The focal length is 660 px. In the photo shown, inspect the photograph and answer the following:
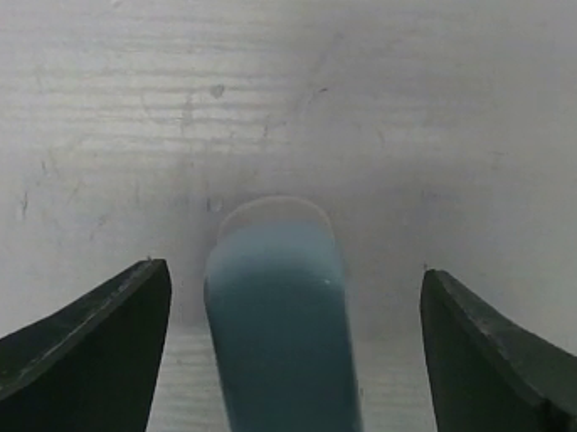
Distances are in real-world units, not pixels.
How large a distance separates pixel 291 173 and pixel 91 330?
0.262 feet

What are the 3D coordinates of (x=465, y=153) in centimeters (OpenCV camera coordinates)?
(4.6, -1.6, 17.0)

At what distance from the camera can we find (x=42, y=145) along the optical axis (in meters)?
0.174

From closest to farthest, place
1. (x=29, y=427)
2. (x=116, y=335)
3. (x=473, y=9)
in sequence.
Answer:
(x=29, y=427)
(x=116, y=335)
(x=473, y=9)

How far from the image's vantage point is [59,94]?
17.2 centimetres

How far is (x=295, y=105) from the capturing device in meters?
0.170

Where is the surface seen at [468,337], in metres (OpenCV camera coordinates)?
(0.028, 0.019, 0.103)

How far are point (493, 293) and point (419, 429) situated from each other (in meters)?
0.043

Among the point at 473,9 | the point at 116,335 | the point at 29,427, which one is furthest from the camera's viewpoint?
the point at 473,9

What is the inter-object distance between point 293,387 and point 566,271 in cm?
8.3

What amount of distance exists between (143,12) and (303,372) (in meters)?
0.097

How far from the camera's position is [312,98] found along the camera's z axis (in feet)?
0.555

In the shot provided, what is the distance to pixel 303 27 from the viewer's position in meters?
0.166

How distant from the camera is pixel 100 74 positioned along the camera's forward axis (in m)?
0.171

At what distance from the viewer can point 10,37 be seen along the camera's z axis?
0.558 ft

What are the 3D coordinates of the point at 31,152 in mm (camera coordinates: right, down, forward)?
(-67, -17, 175)

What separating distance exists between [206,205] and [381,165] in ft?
0.154

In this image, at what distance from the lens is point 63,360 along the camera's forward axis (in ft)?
0.309

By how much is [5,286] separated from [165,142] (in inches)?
2.34

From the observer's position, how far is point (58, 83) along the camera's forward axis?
0.171 m

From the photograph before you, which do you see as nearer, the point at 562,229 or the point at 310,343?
the point at 310,343
